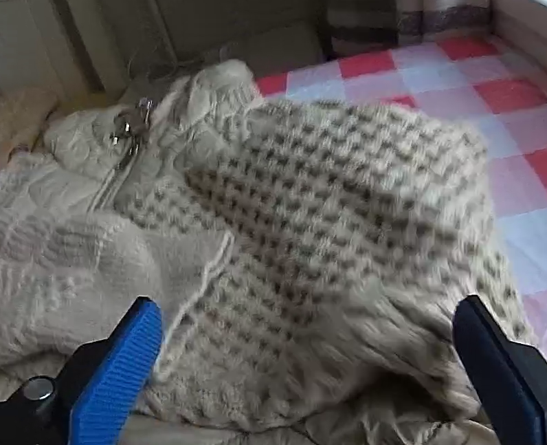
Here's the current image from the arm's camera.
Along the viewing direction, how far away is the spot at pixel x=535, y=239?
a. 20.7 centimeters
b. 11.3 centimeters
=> a.
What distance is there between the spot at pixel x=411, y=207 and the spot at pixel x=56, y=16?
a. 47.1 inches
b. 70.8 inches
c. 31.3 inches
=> a.
